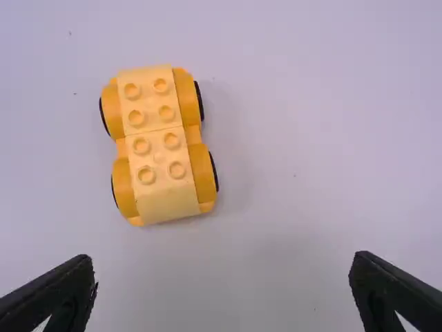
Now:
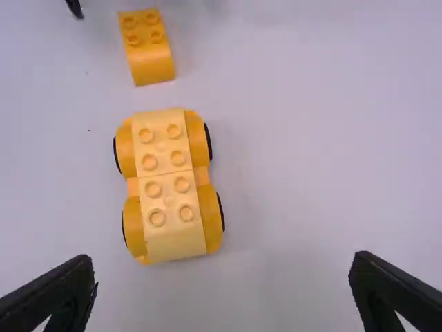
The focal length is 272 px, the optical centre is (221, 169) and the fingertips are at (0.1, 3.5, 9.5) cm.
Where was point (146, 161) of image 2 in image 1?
[133, 117]
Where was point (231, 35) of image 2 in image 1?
out of view
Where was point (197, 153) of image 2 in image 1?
[188, 112]
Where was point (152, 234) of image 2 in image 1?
[143, 193]
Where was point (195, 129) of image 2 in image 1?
[185, 86]
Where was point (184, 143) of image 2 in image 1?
[172, 98]
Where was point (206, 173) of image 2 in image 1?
[198, 132]
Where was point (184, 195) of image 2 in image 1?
[174, 152]
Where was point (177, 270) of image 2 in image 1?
[171, 232]
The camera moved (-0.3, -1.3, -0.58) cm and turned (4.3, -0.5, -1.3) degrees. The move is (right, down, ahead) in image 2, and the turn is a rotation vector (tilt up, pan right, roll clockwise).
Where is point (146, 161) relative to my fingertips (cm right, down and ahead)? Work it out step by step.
In image 1: (133, 117)
Lens distortion: small
Without the rotation = (133, 117) rotated by (-4.3, 0.5, 1.3) degrees = (138, 136)
Parallax in y = 136 - 161 = -25 px
Pixels from centre = 136 - 169 = -33 px
Depth = (focal length × move down - pixels from centre × move ahead) / parallax = (272 × (-1.3) - (-33) × (-0.58)) / (-25) = (-353.6 - 19.14) / (-25) = -372.74 / (-25) = 14.9 cm
Right of the camera = (x - centre x) × depth / focal length = (146 - 221) × 14.9 / 272 = -4.1 cm
Down from the camera = (y - centre y) × depth / focal length = (161 - 169) × 14.9 / 272 = -0.4 cm
Offset = (right, down, depth) - fingertips = (-4.1, -0.4, 14.9) - (0.1, 3.5, 9.5) = (-4.2, -3.9, 5.4) cm
Between the fingers? no
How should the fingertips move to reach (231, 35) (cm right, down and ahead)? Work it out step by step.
In image 1: out of view, so can't triangulate
Estimated depth ≈ 22.8 cm
Right of the camera = (x - centre x) × depth / focal length = (231 - 221) × 22.8 / 272 = 0.8 cm
Down from the camera = (y - centre y) × depth / focal length = (35 - 169) × 22.8 / 272 = -11.2 cm
Offset = (right, down, depth) - fingertips = (0.8, -11.2, 22.8) - (0.1, 3.5, 9.5) = (0.7, -14.7, 13.3) cm
Between the fingers? no
